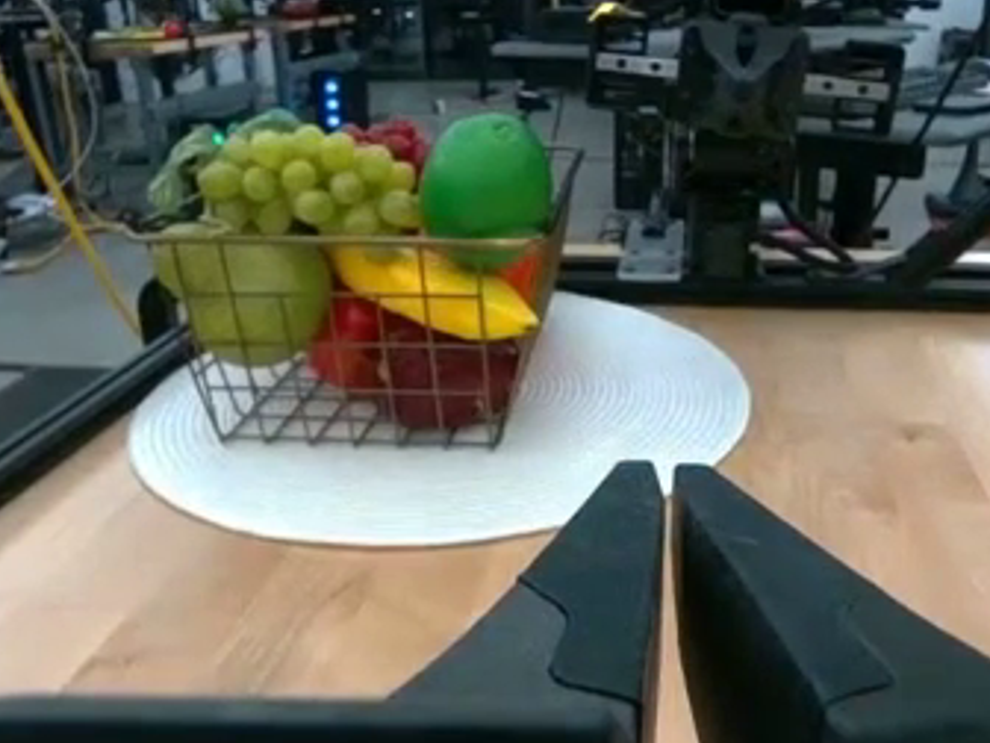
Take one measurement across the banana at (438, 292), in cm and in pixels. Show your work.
Actual size ≈ 11.5 cm
Edge pixels: (331, 247), (527, 329)
Size in the image = √((527 − 331)² + (329 − 247)²) = 212 px
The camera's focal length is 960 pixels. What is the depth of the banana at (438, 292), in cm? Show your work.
Depth = focal length × actual size ÷ size in the image = 960 × 11.5 ÷ 212 = 52.1 cm
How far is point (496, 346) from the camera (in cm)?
51.3
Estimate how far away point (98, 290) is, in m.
3.705
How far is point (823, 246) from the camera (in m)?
0.812
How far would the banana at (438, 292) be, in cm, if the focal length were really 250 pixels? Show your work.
Depth = focal length × actual size ÷ size in the image = 250 × 11.5 ÷ 212 = 13.6 cm
